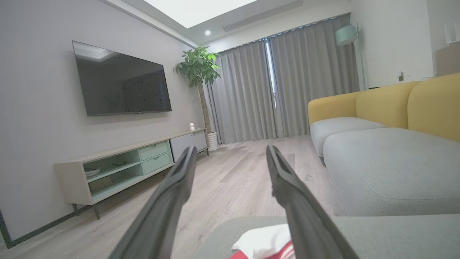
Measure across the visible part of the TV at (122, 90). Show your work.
Actual size ≈ 72.2 cm
Edge pixels: (120, 53), (124, 113)
Size in pixels = √((124 - 120)² + (113 - 53)²) = 60 px
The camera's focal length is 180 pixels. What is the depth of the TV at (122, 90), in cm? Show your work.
Depth = focal length × actual size / size in pixels = 180 × 72.2 / 60 = 216.6 cm
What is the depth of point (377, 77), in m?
2.370
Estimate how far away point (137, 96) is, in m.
2.183
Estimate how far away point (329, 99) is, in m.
2.572
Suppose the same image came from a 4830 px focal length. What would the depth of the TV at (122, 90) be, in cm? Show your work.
Depth = focal length × actual size / size in pixels = 4830 × 72.2 / 60 = 5812.1 cm
